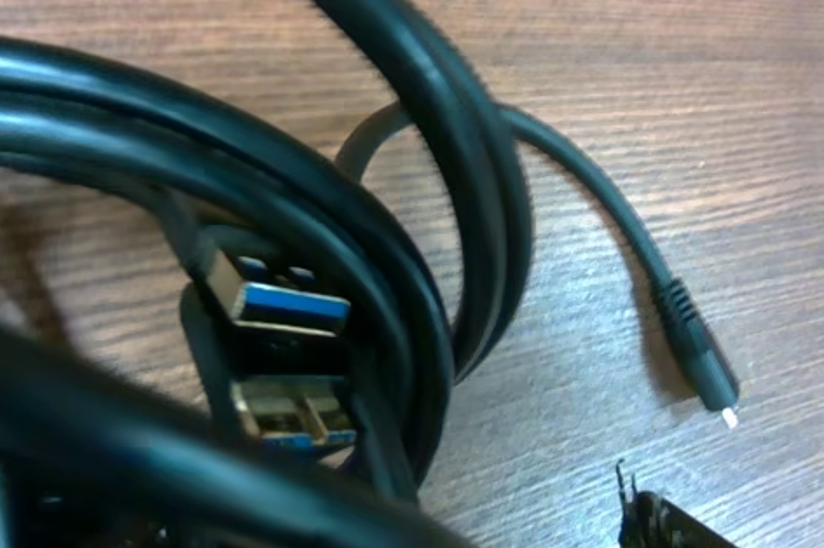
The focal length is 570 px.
I'd like to know the width of the plug @ (690, 337).
1.2cm
Let me know the depth of the plug @ (690, 337).
16.0cm
